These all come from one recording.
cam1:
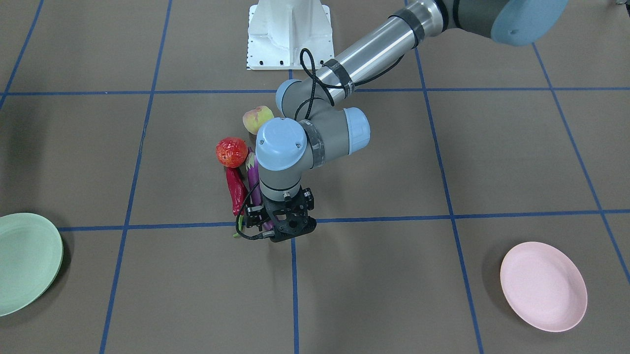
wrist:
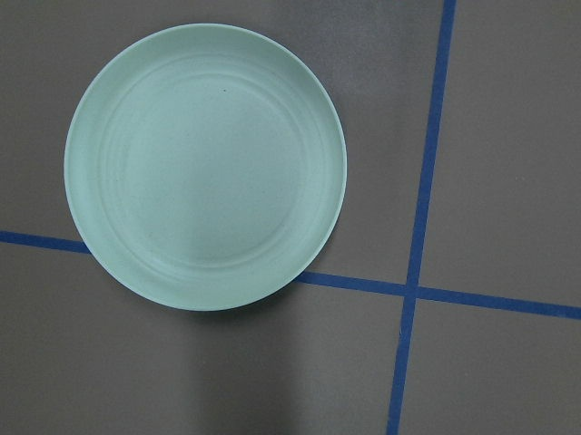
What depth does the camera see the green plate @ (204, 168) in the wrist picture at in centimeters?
36.0
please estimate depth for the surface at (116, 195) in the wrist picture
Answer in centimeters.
35.9
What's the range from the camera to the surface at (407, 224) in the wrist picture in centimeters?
35.5
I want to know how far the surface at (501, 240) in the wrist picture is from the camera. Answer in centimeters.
35.0
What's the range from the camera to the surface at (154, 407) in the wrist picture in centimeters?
37.1
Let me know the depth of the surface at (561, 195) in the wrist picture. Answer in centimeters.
34.6
